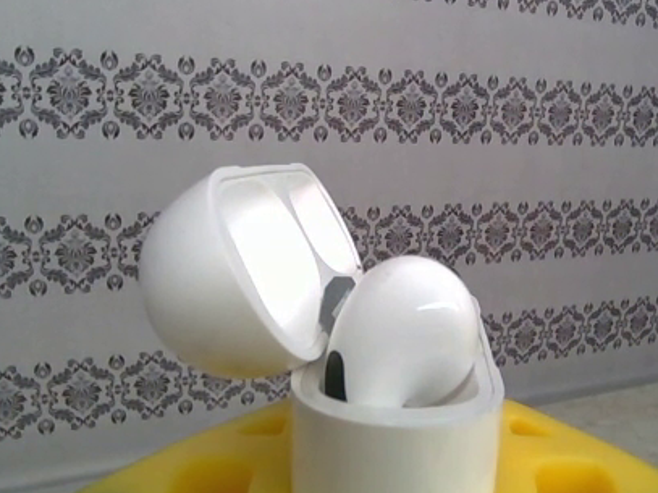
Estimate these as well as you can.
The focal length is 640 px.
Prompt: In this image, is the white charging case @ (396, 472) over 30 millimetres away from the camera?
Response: Yes.

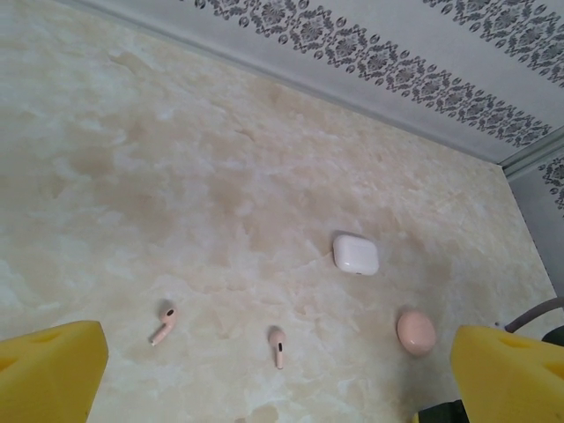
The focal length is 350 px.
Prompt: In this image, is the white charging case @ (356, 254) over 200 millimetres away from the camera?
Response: Yes.

